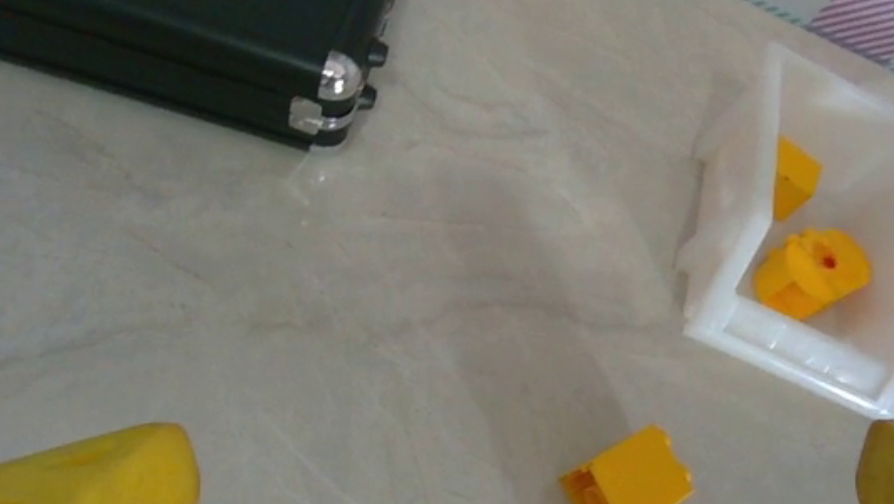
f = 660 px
Reading this image like a line of Arabic text, which would you reach first, the yellow lego at pixel 633,481 or the yellow brick at pixel 797,169? -> the yellow brick
From the camera's spot, on which side of the yellow lego at pixel 633,481 should I tell someone to look for the yellow brick at pixel 797,169, left or right? -> right
